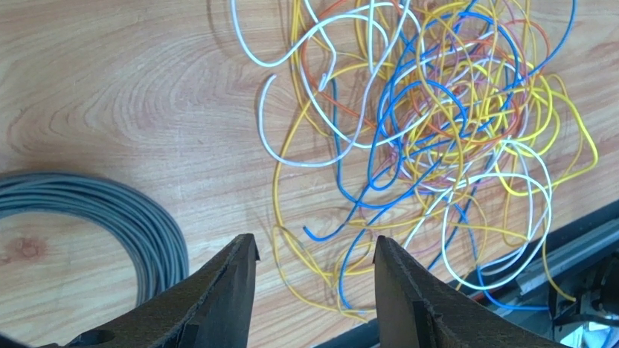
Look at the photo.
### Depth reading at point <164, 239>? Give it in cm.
The camera sees point <164, 239> at a depth of 23.3 centimeters.

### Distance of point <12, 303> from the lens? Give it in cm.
Point <12, 303> lies at roughly 21.0 centimeters from the camera.

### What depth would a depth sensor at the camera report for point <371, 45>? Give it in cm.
Measured from the camera, point <371, 45> is 28.7 centimeters away.

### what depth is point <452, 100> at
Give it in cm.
Seen from the camera, point <452, 100> lies at a depth of 32.1 centimeters.

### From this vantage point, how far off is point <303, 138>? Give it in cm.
From the viewpoint of this photo, point <303, 138> is 27.8 centimeters away.

